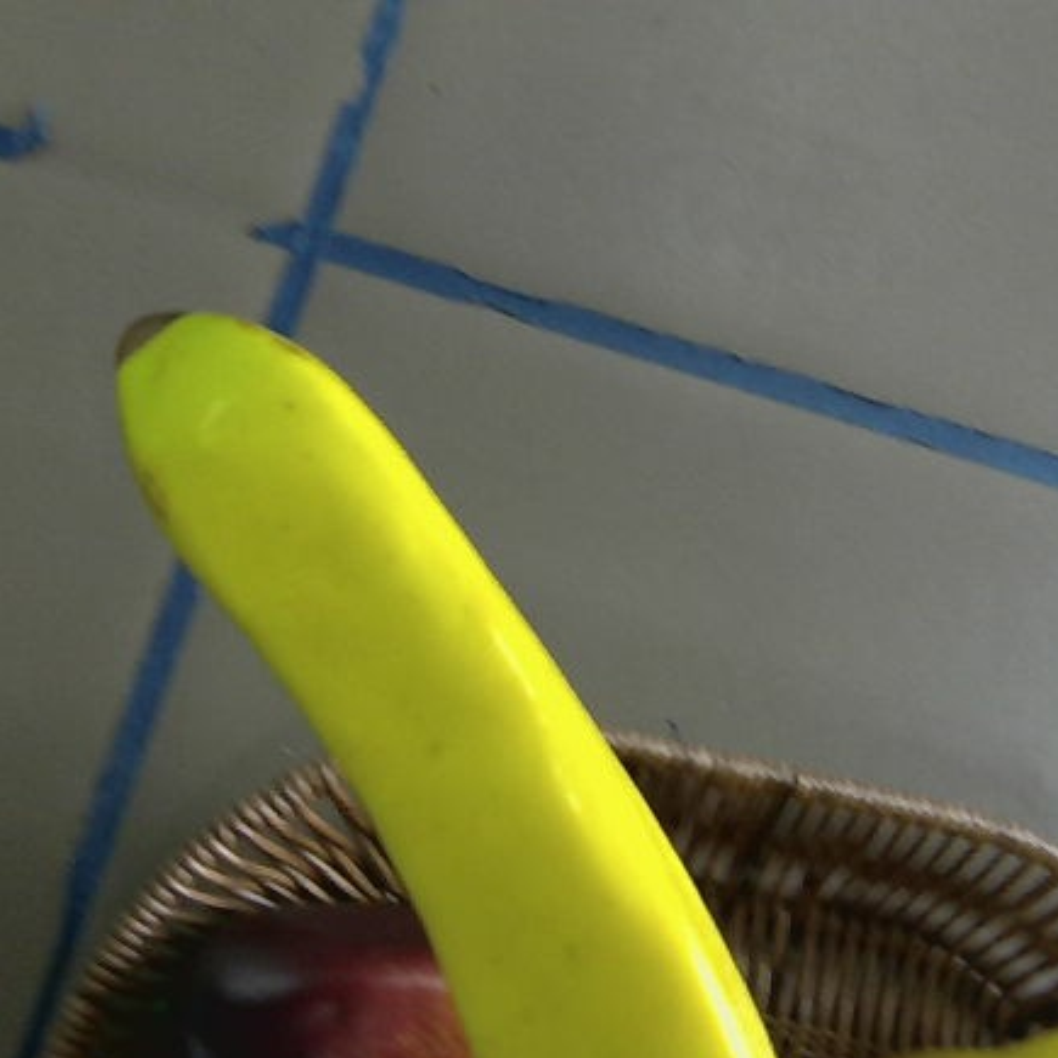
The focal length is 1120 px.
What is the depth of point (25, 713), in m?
0.318
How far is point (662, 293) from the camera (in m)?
0.340
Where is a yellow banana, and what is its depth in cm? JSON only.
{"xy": [621, 1044], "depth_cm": 12.3}
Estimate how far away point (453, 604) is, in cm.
14.2
